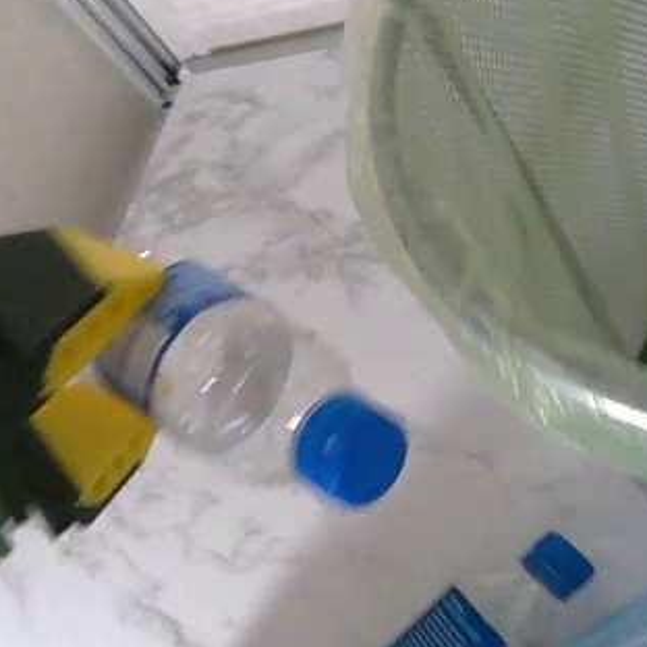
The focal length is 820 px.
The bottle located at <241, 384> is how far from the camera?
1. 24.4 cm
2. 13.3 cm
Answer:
1. 24.4 cm
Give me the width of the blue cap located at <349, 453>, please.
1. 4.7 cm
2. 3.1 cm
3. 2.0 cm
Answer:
2. 3.1 cm
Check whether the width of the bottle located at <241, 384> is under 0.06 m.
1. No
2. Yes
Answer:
2. Yes
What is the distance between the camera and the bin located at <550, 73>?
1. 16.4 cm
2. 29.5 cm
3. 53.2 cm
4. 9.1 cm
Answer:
2. 29.5 cm
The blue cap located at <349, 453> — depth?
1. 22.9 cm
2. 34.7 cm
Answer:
1. 22.9 cm
